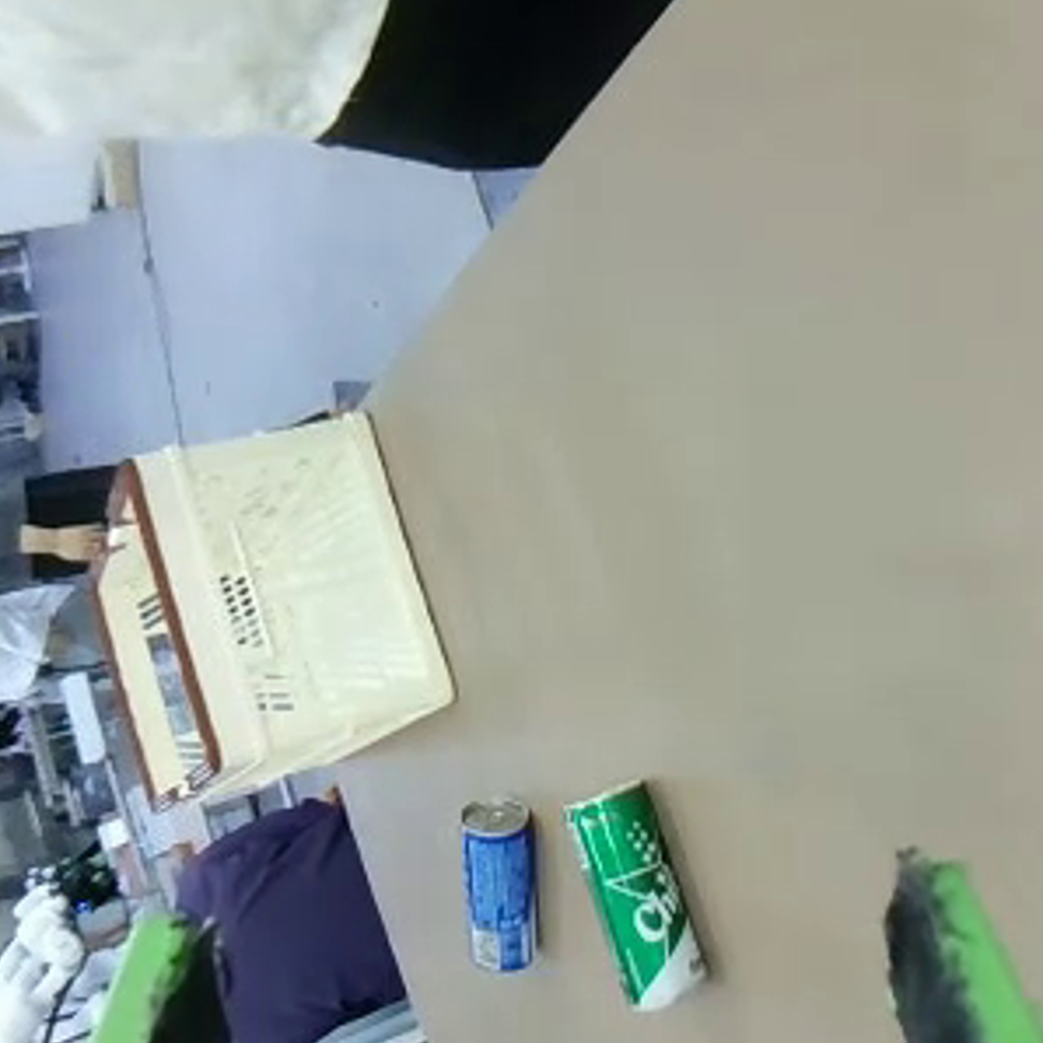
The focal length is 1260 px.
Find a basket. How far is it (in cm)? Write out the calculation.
Position in the image: (267, 628)
Edges: (209, 447), (310, 768)
Apparent span = √((310 − 209)² + (768 − 447)²) = 337 px
True span ≈ 26.5 cm
Distance = focal length × true span / apparent span = 1260 × 26.5 / 337 = 99.1 cm
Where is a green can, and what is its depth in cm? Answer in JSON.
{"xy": [617, 827], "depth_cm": 74.7}
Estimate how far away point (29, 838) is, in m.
6.765
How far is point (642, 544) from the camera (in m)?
0.719
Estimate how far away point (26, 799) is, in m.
6.811
